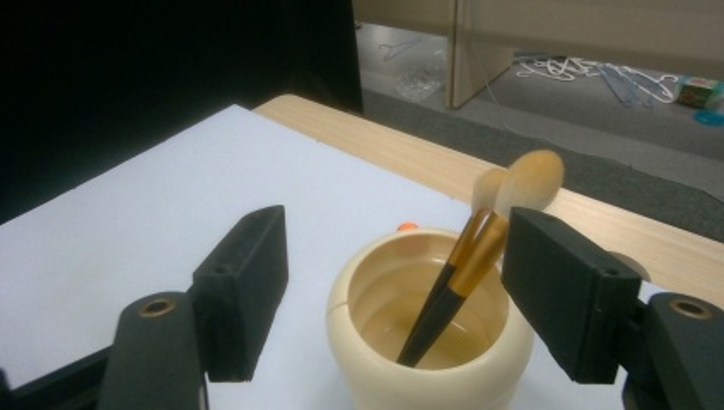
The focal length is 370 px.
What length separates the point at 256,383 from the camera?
0.26m

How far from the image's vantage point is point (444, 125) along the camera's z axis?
1.78m

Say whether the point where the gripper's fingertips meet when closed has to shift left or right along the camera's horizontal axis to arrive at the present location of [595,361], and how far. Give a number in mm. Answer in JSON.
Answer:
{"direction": "right", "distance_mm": 37}

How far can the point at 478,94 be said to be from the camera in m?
1.96

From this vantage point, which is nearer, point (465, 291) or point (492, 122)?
point (465, 291)

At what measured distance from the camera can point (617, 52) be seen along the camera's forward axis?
1401 mm

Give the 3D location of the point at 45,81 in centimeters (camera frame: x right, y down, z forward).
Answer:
(-59.8, -23.4, 69.8)

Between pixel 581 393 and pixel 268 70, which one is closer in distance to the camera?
pixel 581 393

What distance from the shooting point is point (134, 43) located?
81.5 centimetres

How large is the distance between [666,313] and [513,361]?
0.383 ft

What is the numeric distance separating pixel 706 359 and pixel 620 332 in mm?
17

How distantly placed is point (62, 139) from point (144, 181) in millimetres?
458

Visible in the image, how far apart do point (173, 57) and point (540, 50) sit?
4.630ft

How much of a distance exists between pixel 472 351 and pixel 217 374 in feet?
0.67

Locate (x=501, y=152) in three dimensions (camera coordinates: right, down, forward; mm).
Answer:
(597, -221, 1583)

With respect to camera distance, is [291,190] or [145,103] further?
[145,103]

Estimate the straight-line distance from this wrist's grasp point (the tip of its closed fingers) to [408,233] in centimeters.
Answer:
11.0

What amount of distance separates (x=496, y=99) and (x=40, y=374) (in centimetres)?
198.4

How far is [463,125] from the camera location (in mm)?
1761

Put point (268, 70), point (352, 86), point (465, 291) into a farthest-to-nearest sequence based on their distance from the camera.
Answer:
point (352, 86) > point (268, 70) > point (465, 291)

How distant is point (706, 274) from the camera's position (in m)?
0.31

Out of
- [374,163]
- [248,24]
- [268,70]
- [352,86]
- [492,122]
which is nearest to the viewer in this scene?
[374,163]

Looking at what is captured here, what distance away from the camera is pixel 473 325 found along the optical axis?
23.5 centimetres

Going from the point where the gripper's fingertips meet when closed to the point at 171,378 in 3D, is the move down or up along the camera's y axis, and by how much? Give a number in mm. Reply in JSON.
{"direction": "down", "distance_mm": 17}

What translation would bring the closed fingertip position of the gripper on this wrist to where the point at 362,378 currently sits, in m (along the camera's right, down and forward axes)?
(-0.008, 0.073, 0.056)

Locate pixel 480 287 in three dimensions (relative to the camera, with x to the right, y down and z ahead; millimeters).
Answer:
(68, 47, 211)

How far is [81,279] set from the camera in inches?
13.80
